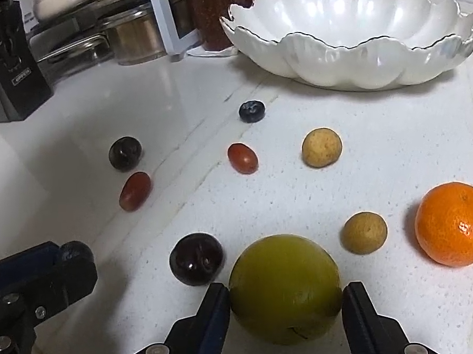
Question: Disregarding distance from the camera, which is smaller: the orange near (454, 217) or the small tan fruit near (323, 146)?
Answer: The small tan fruit.

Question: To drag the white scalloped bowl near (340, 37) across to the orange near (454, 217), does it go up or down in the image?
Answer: Down.

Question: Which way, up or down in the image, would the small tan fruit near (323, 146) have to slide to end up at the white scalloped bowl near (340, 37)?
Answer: Up.

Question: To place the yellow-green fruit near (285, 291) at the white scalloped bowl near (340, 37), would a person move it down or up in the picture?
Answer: Up.

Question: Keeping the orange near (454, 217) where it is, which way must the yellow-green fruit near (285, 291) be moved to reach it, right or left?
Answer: Right.

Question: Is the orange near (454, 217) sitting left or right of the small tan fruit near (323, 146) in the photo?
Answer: Right.

